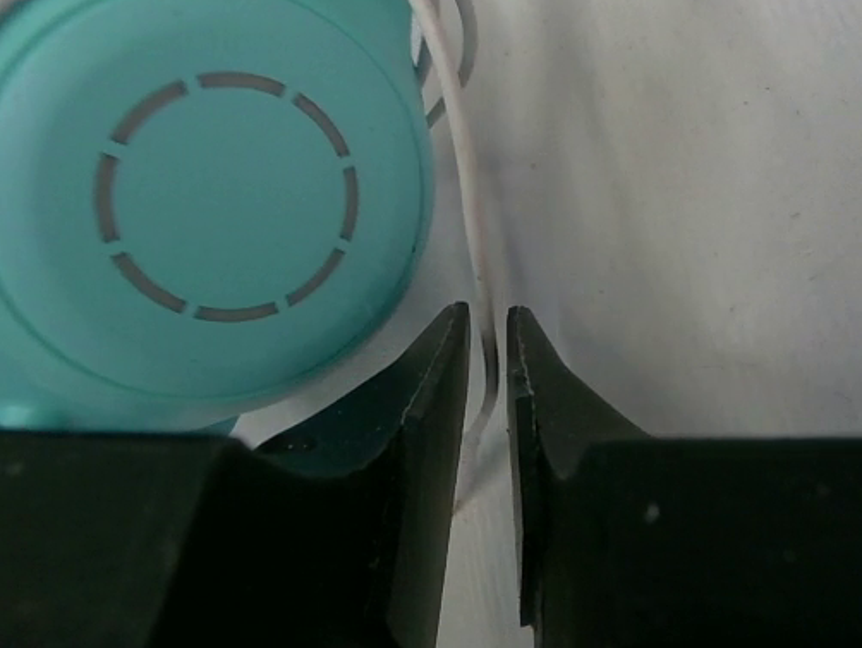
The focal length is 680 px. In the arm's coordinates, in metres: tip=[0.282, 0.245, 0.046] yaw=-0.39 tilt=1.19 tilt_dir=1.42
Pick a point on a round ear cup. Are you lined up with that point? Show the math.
Round ear cup: pixel (196, 155)
Where the gripper would land if lowered vertically: (487, 324)
Offset right in the picture ≈ -0.006 m
Offset up in the picture ≈ 0.017 m
Picture right, in the arm's axes = (cos(yaw), sin(yaw)) = (cos(-0.39), sin(-0.39)) = (0.925, -0.380)
Picture up, in the arm's axes = (-sin(yaw), cos(yaw)) = (0.380, 0.925)
Move = offset right * picture right + offset up * picture up = -0.006 * (0.925, -0.380) + 0.017 * (0.380, 0.925) = (0.001, 0.018) m
Target = tip + move = (0.282, 0.245) + (0.001, 0.018) = (0.283, 0.263) m
Distance to move = sqrt(0.001^2 + 0.018^2) = 0.018 m
Lined up (within 0.02 m)? 0.018 < 0.02, so yes
